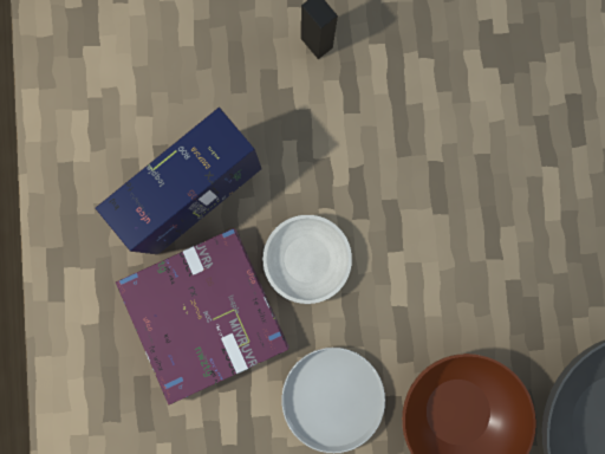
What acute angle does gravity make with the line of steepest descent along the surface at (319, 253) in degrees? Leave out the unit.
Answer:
90
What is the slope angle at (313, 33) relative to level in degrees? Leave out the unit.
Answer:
90
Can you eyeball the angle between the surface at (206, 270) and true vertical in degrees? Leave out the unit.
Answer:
90
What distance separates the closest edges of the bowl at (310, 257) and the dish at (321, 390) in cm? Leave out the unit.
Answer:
5.3
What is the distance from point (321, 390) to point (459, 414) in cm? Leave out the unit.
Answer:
15.9
